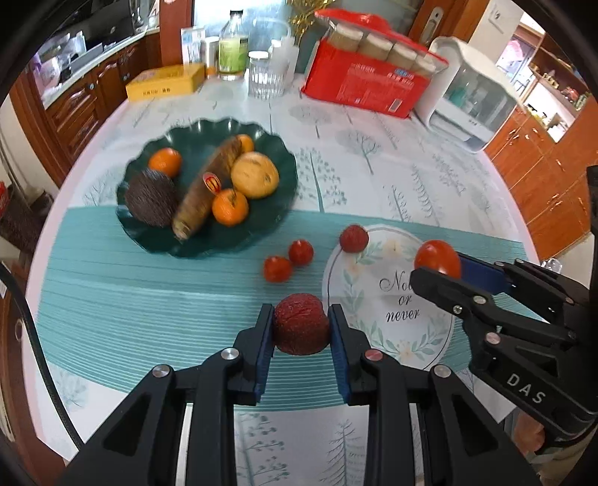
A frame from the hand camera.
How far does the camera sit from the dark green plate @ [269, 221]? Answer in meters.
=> Somewhere near 0.245 meters.
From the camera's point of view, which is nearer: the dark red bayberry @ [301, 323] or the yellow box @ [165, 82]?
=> Should be the dark red bayberry.
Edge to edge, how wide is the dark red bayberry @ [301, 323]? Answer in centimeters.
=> Somewhere near 2.7 centimeters.
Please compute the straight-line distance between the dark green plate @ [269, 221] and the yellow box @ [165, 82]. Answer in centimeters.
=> They're about 43.9 centimeters apart.
